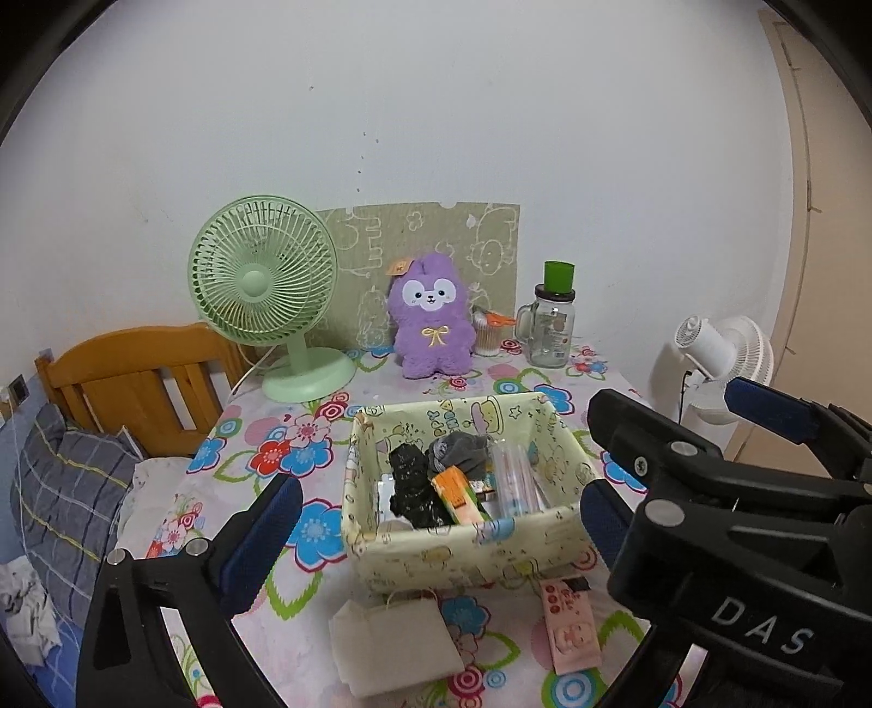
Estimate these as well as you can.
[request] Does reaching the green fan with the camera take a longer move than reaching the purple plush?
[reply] no
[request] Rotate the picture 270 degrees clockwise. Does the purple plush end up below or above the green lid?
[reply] below
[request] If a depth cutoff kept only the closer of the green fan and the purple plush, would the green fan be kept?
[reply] yes
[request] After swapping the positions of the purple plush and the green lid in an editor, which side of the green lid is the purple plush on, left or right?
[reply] right
